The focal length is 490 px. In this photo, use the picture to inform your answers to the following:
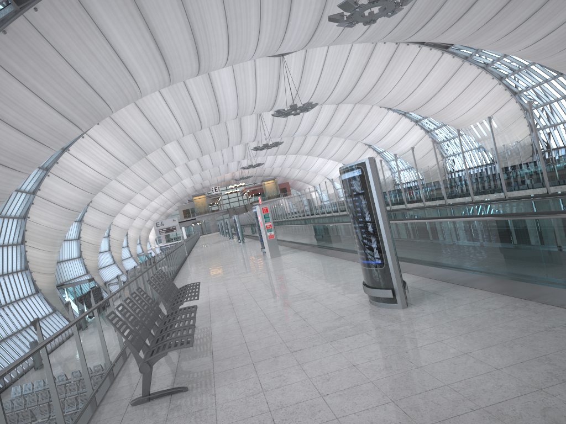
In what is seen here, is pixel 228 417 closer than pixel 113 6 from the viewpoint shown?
Yes

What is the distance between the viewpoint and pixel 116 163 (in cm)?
4461

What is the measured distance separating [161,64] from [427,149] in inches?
844

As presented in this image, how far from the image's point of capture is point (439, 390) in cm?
346

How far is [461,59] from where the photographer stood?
4463 cm

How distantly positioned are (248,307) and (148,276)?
398cm

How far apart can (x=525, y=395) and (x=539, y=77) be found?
46.8 meters

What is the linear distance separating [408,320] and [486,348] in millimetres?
1372

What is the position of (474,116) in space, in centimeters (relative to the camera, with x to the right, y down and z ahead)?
(1967, -985, 5034)

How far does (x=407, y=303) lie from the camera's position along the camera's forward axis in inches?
238

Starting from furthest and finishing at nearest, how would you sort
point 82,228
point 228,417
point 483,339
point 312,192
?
point 82,228
point 312,192
point 483,339
point 228,417

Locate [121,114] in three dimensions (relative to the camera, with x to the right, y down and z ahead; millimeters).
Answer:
(-13172, -8021, 40073)

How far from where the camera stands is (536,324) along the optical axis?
4340mm

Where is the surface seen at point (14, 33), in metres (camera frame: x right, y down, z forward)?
(-11.73, -7.79, 21.43)

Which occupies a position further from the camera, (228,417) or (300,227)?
(300,227)

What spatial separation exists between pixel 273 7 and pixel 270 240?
15.8 m

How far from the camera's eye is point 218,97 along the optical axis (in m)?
43.5

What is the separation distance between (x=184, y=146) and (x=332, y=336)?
58.1m

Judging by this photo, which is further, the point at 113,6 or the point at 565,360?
the point at 113,6

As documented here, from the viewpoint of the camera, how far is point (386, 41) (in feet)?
117

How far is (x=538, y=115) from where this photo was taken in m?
6.68

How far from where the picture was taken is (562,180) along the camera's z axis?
6.50m

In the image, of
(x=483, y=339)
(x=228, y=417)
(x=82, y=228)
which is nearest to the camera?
(x=228, y=417)
